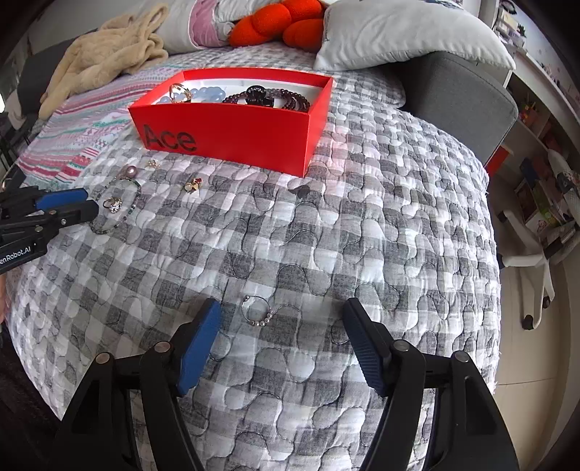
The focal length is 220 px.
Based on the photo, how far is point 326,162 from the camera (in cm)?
18.4

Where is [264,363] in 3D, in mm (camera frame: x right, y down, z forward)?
(-10, 63, 106)

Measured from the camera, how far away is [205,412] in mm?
89

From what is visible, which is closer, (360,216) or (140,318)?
(140,318)

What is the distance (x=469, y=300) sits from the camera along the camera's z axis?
0.124 metres

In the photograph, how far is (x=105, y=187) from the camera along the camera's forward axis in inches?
6.57

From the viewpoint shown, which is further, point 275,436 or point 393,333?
point 393,333

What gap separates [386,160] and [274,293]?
0.545 feet

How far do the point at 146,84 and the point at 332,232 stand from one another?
0.659m

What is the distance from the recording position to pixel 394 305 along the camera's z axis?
12.3 cm

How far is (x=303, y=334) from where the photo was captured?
11.4cm

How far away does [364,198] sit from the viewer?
0.166 m

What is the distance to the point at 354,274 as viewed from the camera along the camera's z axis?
13.3 cm

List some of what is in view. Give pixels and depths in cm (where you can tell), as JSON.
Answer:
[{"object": "quilt", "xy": [363, 236], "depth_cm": 14.7}, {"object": "small silver ring", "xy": [257, 313]}]

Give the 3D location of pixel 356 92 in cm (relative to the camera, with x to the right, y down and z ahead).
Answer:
(13.1, -27.2, 31.5)

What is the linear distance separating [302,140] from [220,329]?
0.131 m

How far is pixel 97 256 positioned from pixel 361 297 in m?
0.196
